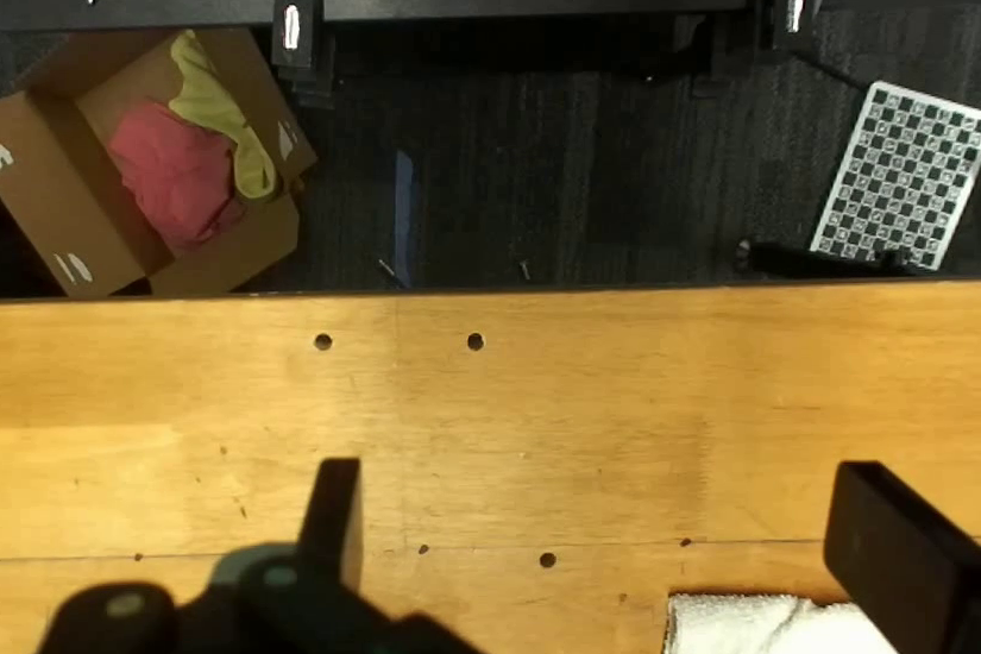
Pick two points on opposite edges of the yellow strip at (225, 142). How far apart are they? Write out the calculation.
True span: about 21.4 cm
Endpoints: (169, 49), (259, 199)
Span in pixels = sqrt((259 - 169)^2 + (199 - 49)^2) = 175 px
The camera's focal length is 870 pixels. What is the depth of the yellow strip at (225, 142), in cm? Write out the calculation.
Depth = focal length * true span / span in pixels = 870 * 21.4 / 175 = 106.4 cm
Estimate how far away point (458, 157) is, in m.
1.262
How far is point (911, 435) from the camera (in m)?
0.474
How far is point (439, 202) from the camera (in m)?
1.279
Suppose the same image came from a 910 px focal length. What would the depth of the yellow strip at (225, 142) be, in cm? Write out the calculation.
Depth = focal length * true span / span in pixels = 910 * 21.4 / 175 = 111.3 cm
